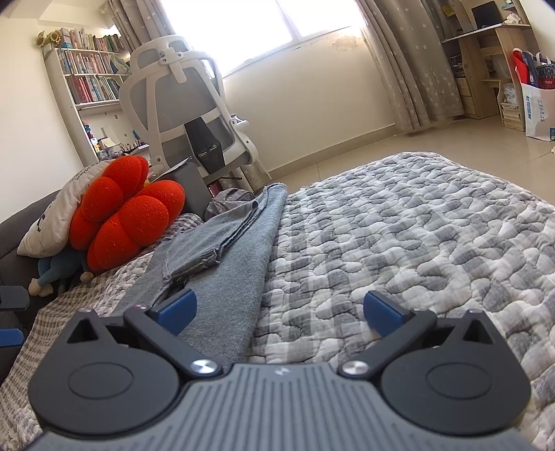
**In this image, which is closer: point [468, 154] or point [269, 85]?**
Point [468, 154]

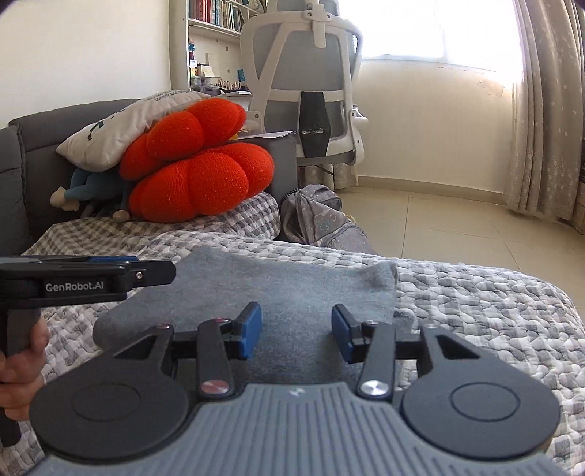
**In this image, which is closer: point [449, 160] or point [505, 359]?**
Point [505, 359]

